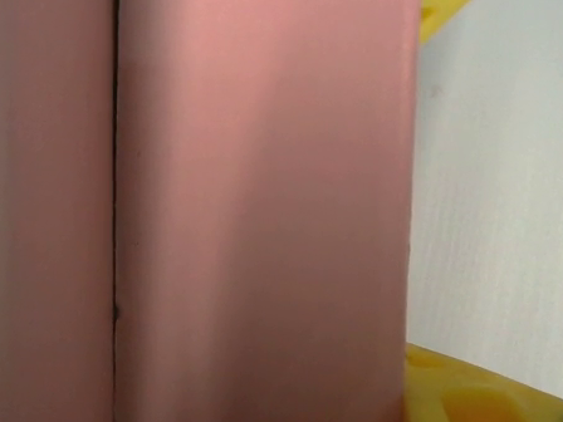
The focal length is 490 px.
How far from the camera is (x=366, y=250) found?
0.064 m

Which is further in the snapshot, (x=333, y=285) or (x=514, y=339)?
(x=514, y=339)

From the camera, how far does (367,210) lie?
63 millimetres

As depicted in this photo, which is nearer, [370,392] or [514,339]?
[370,392]

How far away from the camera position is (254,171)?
0.062 meters

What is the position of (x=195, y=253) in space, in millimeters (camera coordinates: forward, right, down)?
(62, -11, 5)

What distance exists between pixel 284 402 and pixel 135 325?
0.070ft

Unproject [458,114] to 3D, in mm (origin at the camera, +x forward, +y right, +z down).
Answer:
(256, 91, -50)

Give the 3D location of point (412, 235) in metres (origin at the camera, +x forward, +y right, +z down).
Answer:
(0.250, 0.065, 0.012)

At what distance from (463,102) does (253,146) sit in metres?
0.223

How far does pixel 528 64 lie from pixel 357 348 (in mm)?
227

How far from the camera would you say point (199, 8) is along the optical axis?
0.059 meters

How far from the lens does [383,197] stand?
0.208 feet

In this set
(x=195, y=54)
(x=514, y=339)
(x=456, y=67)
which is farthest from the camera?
(x=456, y=67)

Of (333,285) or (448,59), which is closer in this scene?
(333,285)

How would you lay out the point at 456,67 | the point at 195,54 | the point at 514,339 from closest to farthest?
1. the point at 195,54
2. the point at 514,339
3. the point at 456,67

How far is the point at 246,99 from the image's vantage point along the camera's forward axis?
0.199ft

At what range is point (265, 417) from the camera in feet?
0.210

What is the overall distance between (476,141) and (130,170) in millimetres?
219

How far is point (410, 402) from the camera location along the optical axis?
0.229 feet

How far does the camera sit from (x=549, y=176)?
0.221 meters

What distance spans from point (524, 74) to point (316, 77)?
21.9cm
